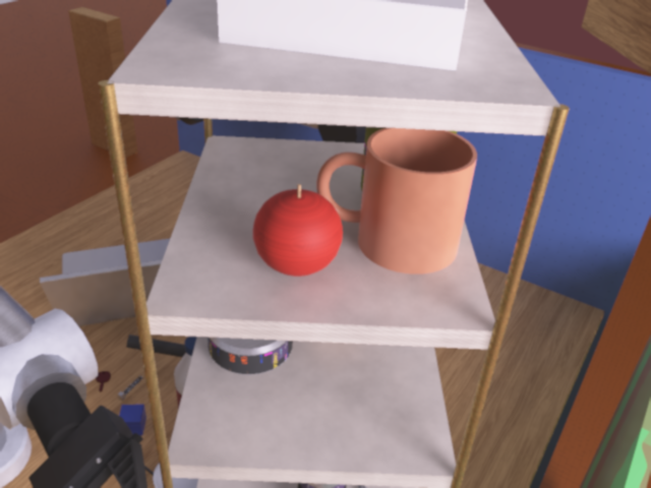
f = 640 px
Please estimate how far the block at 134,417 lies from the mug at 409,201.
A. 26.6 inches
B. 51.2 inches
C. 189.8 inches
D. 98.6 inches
A. 26.6 inches
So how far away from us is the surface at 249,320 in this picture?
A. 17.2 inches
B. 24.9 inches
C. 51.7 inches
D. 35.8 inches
A. 17.2 inches
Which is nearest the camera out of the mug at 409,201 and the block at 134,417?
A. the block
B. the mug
B. the mug
